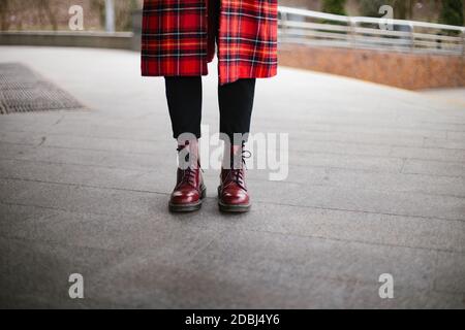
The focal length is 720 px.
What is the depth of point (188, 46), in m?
2.46
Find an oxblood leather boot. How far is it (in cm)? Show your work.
Position in the image: (188, 189)
Edge pixels: (184, 211), (185, 146)
Apparent size = √((185 − 184)² + (211 − 146)²) = 65 px
True size ≈ 23.0 cm
Depth = focal length × true size / apparent size = 720 × 23.0 / 65 = 254.8 cm
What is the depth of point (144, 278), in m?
2.06
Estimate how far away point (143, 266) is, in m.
2.13
